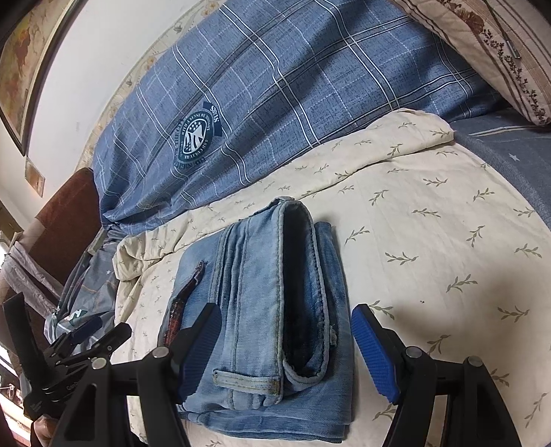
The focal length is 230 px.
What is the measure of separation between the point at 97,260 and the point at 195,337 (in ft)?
2.52

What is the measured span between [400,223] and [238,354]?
17.3cm

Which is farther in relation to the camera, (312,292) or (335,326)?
(312,292)

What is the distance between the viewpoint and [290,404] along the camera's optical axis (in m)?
0.12

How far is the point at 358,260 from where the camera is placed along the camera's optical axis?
7.30 inches

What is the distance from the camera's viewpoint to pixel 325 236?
0.702 feet

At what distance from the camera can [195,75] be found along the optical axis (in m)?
0.42

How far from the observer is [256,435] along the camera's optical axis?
11.7 centimetres

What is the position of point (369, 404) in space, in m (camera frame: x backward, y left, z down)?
(-0.105, -0.060, 0.116)

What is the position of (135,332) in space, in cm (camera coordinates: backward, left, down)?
(-35.9, 28.3, 21.1)

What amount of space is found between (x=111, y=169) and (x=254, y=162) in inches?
19.27

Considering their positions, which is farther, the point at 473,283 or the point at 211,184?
the point at 211,184

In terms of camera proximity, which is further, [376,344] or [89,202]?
[89,202]

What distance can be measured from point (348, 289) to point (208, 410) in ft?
0.49

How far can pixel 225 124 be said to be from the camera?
0.43 m

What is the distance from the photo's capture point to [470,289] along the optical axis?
11.4cm

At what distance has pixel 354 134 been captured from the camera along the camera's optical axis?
1.024 ft

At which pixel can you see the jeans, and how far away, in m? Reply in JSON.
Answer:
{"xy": [272, 309], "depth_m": 0.154}
